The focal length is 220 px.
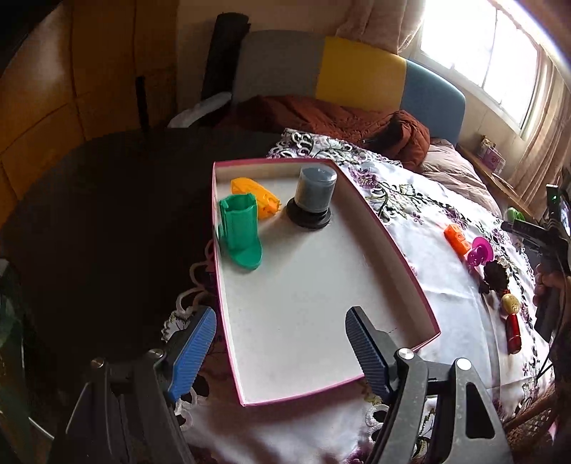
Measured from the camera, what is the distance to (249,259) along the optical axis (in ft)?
0.720

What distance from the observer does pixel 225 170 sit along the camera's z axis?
29.9 cm

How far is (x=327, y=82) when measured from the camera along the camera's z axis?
71.6 cm

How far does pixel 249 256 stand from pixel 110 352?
0.572 ft

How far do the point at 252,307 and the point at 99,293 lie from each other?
0.571 ft

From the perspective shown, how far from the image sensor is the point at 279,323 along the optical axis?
0.610ft

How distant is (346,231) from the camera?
0.268 meters

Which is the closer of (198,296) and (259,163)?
(198,296)

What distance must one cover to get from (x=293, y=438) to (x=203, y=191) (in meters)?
0.311

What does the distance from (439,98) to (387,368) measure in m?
1.166

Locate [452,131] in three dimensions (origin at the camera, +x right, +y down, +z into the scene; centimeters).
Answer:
(84.1, -57.7, 71.1)

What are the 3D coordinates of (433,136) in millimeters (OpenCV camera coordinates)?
(725, -534, 755)

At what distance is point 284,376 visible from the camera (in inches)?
6.16

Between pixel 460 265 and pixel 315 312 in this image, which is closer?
pixel 315 312

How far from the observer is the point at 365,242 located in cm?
26.0

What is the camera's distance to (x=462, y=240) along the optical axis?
0.284 m

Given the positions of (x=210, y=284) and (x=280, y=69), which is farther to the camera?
(x=280, y=69)

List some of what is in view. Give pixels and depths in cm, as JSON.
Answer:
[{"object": "headboard", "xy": [357, 74], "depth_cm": 67.0}, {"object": "dark round table", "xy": [106, 199], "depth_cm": 27.0}]
